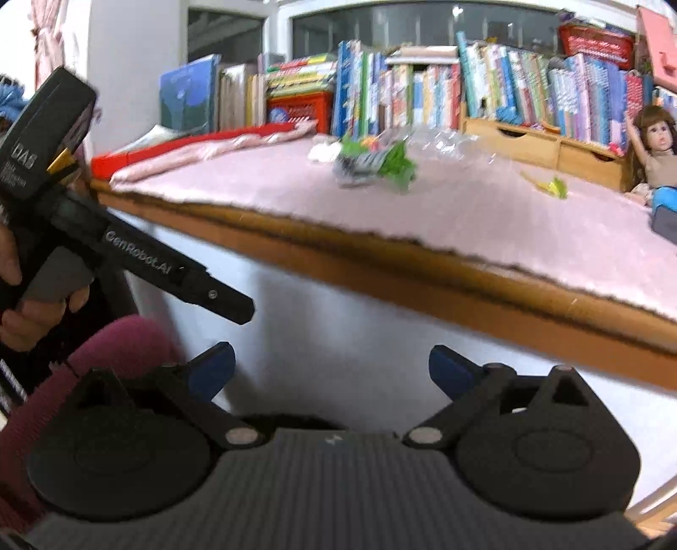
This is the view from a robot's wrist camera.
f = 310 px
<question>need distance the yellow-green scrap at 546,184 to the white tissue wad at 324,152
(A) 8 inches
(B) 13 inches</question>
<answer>(B)</answer>
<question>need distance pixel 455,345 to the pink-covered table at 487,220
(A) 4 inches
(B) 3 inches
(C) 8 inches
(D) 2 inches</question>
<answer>(A)</answer>
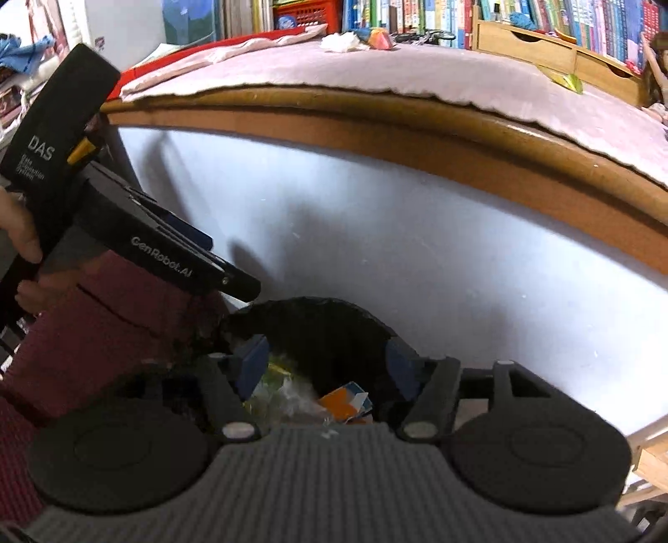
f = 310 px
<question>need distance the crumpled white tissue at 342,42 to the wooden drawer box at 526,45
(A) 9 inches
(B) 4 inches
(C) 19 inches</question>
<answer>(C)</answer>
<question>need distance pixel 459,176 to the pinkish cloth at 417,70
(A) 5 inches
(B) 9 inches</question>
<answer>(A)</answer>
